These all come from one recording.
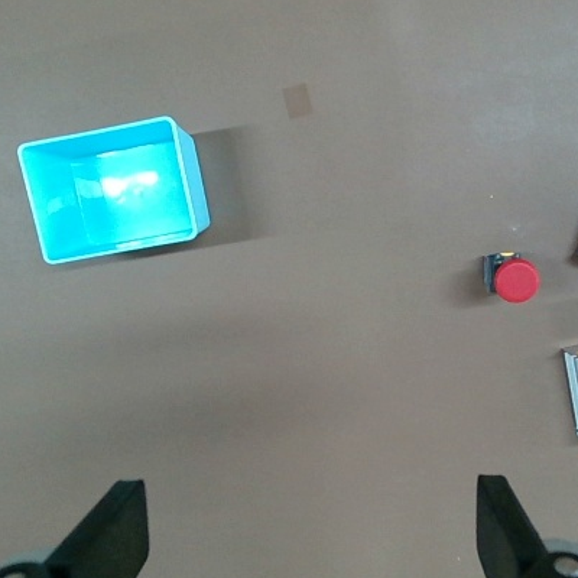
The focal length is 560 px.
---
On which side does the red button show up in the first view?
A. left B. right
B
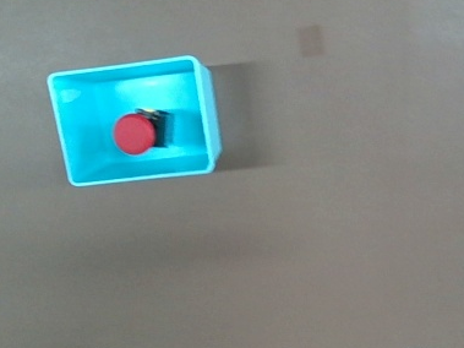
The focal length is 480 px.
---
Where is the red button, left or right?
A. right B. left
B
